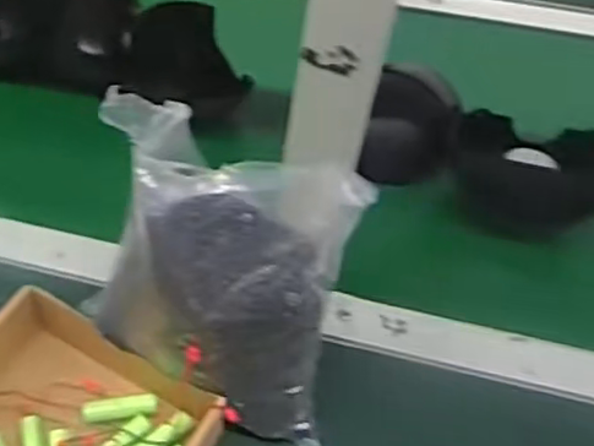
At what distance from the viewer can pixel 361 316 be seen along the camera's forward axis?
1.981ft

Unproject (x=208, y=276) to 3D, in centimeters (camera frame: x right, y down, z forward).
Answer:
(-5.2, 3.1, 44.5)

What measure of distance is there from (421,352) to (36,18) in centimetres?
47.7

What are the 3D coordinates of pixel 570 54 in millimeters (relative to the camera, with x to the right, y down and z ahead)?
(312, -199, 958)

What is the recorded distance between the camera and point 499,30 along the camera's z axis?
0.94m

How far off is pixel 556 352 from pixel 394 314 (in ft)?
0.42

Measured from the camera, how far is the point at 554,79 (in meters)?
0.97

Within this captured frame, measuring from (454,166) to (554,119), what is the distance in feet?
1.22

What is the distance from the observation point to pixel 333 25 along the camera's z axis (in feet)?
1.27

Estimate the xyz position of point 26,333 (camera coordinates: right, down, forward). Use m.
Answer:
(-0.194, 0.080, 0.529)

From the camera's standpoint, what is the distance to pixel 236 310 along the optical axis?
449 millimetres

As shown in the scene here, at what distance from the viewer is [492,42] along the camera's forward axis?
37.07 inches

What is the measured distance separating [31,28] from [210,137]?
0.21 m

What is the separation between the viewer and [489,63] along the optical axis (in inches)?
37.62

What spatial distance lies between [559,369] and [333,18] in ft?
1.18

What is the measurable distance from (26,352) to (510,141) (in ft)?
1.43

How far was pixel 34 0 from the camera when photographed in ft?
2.37

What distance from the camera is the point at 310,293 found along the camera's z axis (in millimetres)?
462
